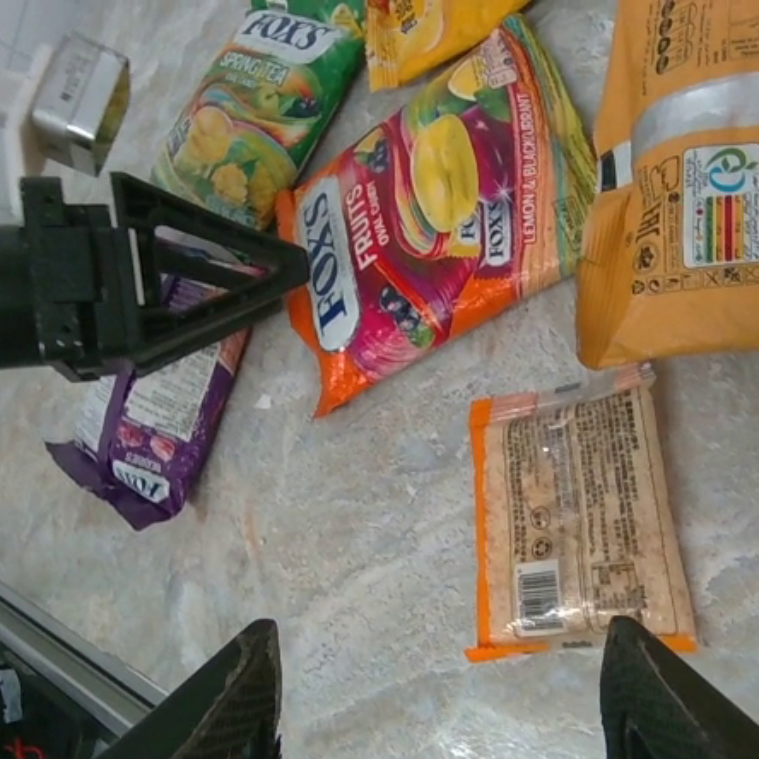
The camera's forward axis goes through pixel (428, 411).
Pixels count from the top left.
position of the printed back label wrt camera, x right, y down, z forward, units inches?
(2.0, 1.4, 9.0)
